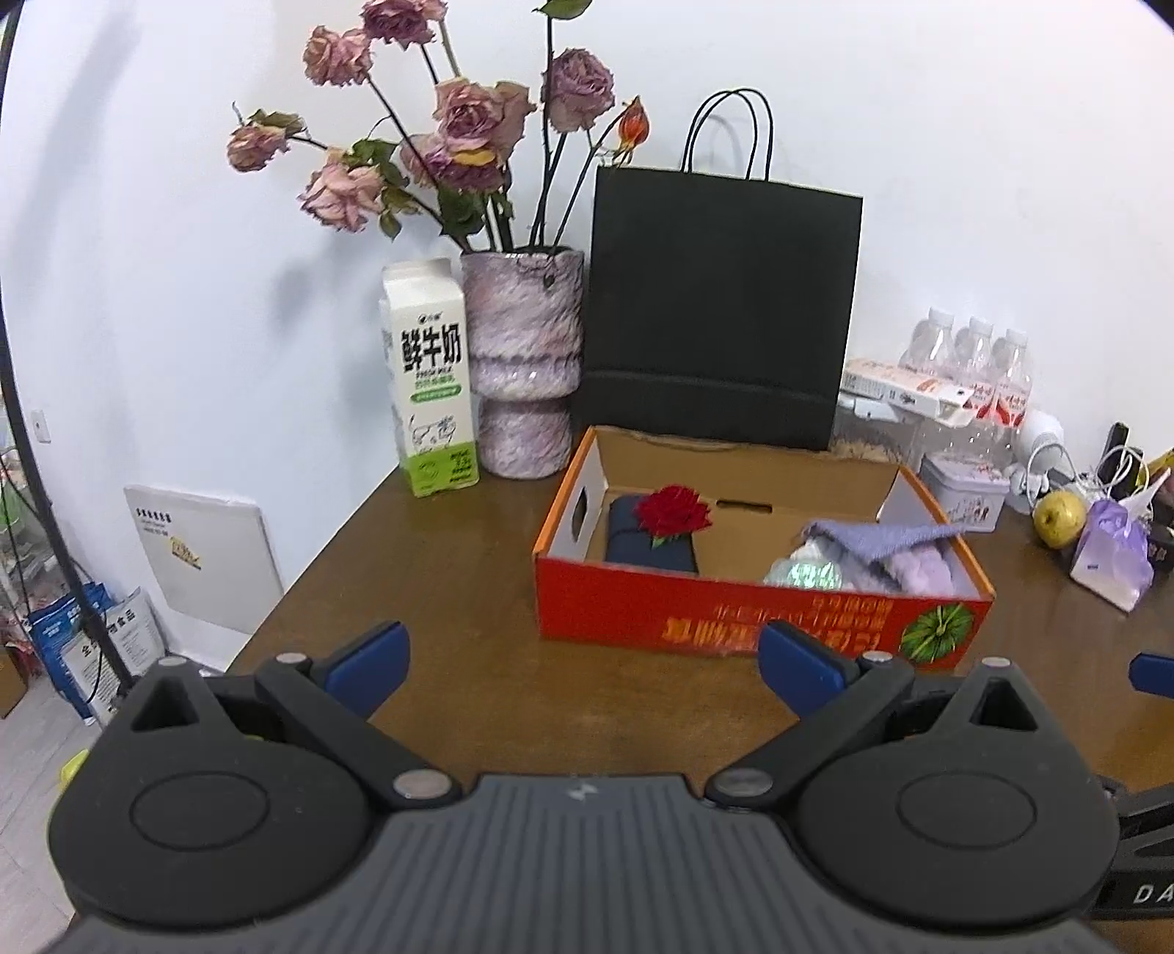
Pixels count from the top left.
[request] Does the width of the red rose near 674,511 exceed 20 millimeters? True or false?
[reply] True
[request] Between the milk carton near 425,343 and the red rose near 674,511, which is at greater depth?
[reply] The milk carton
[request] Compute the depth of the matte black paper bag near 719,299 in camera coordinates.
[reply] Roughly 473 millimeters
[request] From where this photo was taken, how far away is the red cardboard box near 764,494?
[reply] Roughly 534 millimeters
